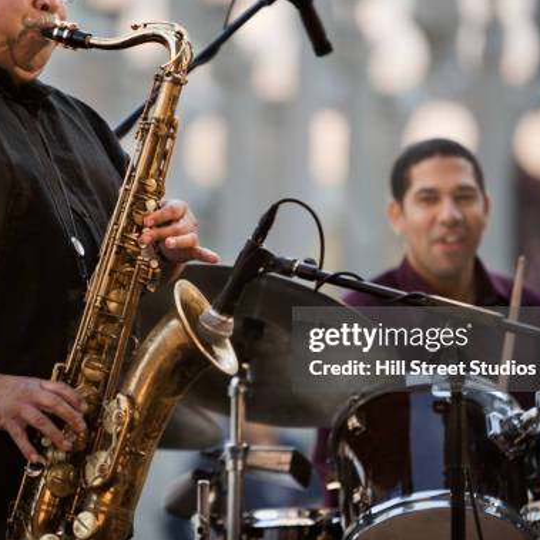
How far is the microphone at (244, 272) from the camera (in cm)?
849.2
